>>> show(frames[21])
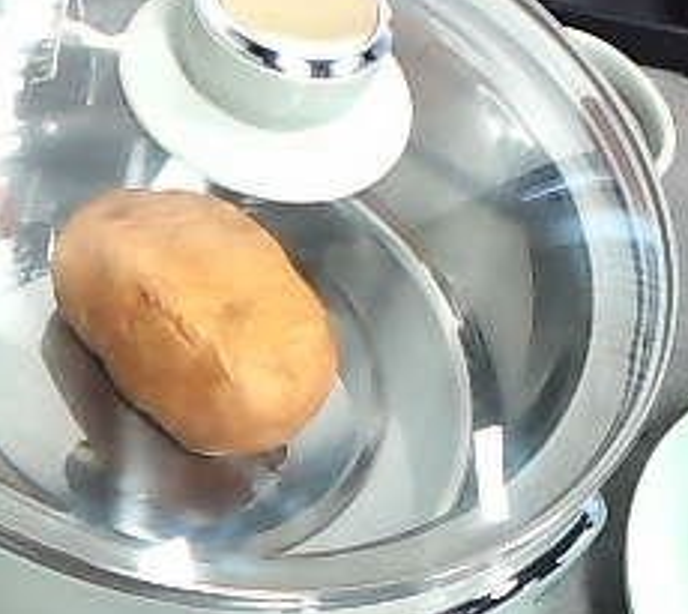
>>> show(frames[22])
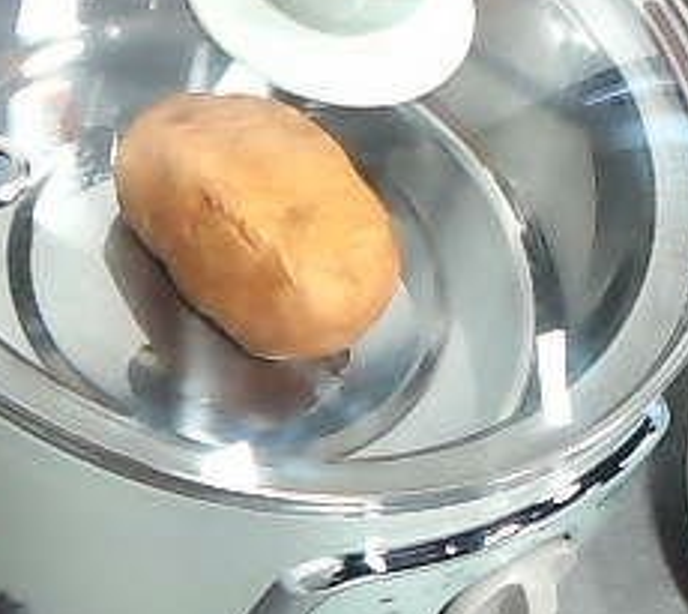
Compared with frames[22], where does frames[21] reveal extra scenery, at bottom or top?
top
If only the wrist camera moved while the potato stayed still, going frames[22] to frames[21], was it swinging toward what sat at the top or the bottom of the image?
the top
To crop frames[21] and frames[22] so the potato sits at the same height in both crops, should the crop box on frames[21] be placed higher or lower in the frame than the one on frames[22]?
lower
